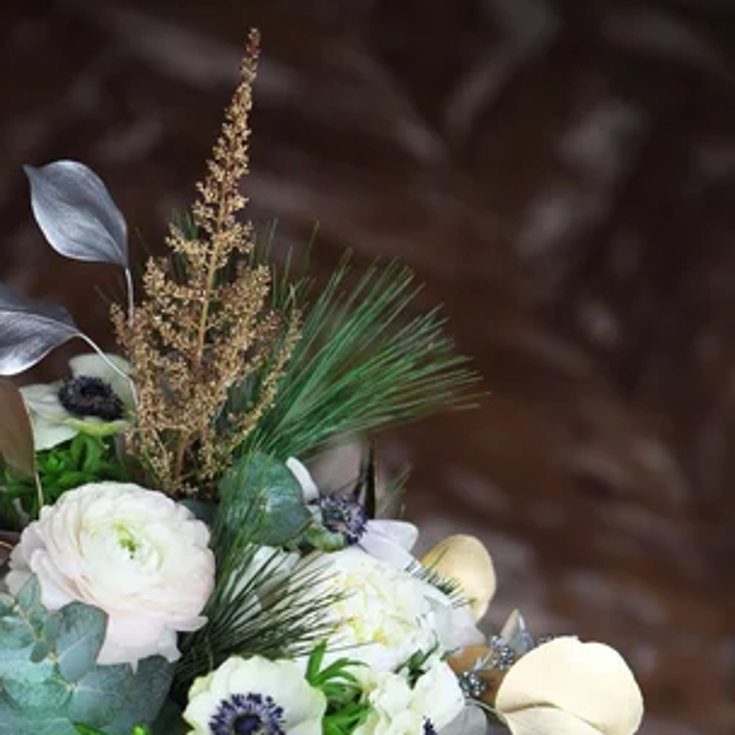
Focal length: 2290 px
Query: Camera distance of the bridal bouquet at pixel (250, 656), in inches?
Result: Along the camera's viewing axis, the bridal bouquet at pixel (250, 656) is 31.2 inches out.
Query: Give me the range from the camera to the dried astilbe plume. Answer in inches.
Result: The z-distance from the camera to the dried astilbe plume is 30.9 inches.
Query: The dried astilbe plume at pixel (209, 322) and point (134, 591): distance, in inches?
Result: Taking depth into account, the dried astilbe plume at pixel (209, 322) and point (134, 591) are 3.9 inches apart.
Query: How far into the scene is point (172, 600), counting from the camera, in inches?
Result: Along the camera's viewing axis, point (172, 600) is 30.2 inches out.
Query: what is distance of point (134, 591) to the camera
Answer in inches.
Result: The range from the camera to point (134, 591) is 30.0 inches.
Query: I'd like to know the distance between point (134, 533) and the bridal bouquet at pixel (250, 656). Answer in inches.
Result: A straight line from point (134, 533) to the bridal bouquet at pixel (250, 656) would be 2.4 inches long.
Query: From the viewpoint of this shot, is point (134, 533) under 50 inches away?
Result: yes
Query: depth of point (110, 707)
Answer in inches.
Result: The camera is separated from point (110, 707) by 31.0 inches.
